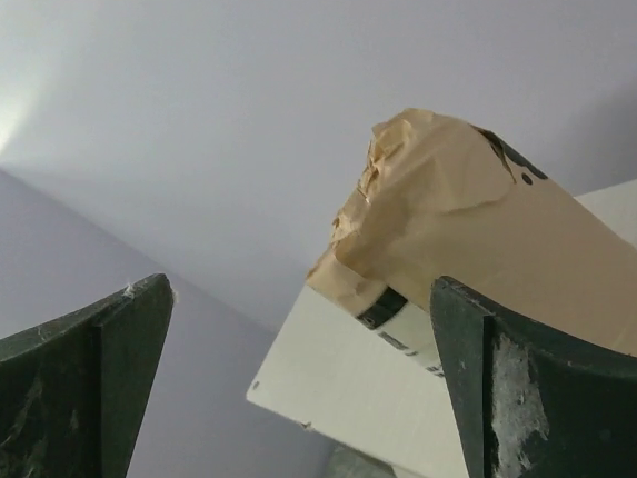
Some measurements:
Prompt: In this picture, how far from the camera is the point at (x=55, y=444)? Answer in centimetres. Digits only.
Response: 8.4

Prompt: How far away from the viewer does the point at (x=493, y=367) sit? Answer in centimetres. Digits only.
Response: 9.5

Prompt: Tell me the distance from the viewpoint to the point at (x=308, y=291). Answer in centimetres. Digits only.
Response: 60.7

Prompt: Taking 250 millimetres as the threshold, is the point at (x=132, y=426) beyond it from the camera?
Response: No.

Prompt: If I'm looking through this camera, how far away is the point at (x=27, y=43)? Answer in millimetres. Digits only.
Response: 488

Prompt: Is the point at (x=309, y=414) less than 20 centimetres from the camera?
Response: No.

